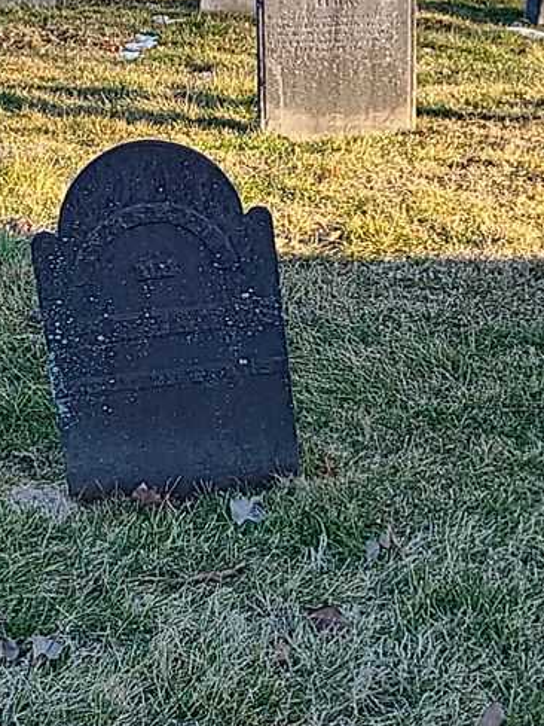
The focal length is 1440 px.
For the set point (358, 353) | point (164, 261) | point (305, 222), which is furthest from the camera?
point (305, 222)

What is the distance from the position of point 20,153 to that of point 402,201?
2.02 meters

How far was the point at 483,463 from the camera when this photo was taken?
13.9ft

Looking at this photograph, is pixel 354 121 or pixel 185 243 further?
pixel 354 121

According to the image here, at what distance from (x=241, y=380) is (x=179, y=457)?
0.27 metres

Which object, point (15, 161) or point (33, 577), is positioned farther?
point (15, 161)

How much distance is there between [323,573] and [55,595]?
0.67 m

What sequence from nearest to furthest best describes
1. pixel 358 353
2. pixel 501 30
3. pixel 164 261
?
1. pixel 164 261
2. pixel 358 353
3. pixel 501 30

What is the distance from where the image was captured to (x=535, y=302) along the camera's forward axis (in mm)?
5555

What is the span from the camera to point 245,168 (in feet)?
23.7

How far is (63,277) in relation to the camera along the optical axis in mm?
3792

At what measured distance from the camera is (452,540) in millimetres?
3757

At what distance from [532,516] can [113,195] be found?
1402 millimetres

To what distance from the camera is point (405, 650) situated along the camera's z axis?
330 centimetres

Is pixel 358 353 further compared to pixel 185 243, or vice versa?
pixel 358 353

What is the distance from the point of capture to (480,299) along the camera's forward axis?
18.2ft

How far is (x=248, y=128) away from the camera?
795 cm

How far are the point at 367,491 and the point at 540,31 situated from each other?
7863 mm

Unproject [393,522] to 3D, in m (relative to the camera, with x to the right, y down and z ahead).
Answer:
(0.32, 0.42, 3.87)

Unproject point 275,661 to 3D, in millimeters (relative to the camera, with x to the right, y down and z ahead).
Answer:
(6, 663, 3254)

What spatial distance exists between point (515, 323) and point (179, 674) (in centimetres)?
254

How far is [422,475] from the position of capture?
4.14 metres

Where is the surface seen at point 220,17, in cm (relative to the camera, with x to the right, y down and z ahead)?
(-40, -273, 1122)
